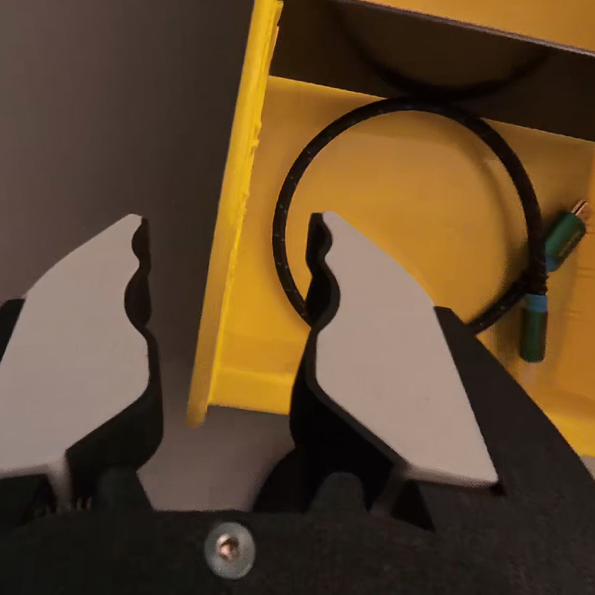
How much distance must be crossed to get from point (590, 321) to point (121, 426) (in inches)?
10.00

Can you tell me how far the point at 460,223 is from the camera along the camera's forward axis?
0.239 m

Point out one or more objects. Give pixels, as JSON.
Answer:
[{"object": "looped cable", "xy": [411, 122]}]

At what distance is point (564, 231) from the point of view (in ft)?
0.791

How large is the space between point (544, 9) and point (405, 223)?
13.6 cm

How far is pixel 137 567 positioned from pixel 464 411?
5.4cm

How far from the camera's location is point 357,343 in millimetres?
86

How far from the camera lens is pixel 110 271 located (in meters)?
0.094

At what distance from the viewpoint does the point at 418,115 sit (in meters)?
0.226

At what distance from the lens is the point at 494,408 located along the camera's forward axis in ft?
0.258

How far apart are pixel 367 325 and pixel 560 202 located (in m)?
0.211

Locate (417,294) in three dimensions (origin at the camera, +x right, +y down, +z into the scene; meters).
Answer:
(0.025, -0.002, 0.100)

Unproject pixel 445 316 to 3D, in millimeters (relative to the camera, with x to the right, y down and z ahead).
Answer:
(30, 3, 96)

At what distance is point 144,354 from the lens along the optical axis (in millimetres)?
77

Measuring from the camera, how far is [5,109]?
0.182 metres
